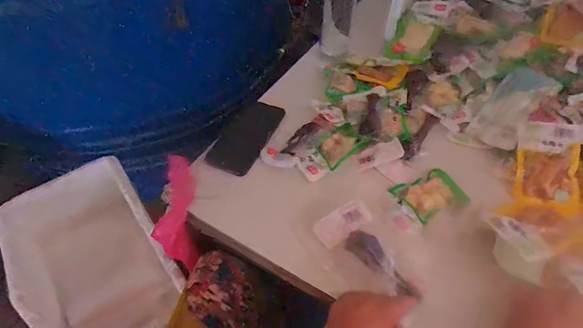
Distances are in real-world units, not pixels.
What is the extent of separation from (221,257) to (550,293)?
0.41m

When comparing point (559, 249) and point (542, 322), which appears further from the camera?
point (559, 249)

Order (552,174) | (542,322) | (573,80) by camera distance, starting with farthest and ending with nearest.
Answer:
1. (573,80)
2. (552,174)
3. (542,322)

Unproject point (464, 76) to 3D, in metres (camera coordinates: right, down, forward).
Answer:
(0.325, -0.165, 0.650)

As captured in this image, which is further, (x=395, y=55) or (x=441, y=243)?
(x=395, y=55)

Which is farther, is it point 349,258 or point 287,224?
point 287,224

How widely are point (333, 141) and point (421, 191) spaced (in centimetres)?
15.7

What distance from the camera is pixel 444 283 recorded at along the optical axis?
1.391 ft

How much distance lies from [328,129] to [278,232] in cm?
19.7

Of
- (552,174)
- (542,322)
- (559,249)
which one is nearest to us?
(542,322)

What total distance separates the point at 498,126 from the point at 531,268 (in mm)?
252

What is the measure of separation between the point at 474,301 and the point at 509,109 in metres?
0.35

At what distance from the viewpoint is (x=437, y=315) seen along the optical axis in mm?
402

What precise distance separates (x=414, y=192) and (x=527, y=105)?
266 millimetres

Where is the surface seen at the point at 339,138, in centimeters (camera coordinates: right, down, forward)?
(7.9, -4.2, 57.0)

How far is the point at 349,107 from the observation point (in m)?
0.62

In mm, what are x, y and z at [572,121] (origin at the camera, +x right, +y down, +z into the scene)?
(450, -68, 555)

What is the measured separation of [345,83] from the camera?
2.255 feet

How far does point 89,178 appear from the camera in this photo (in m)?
0.73

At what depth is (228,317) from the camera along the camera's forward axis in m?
0.44

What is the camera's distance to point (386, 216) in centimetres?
47.9

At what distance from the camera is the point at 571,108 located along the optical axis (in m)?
0.57

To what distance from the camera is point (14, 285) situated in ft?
1.86
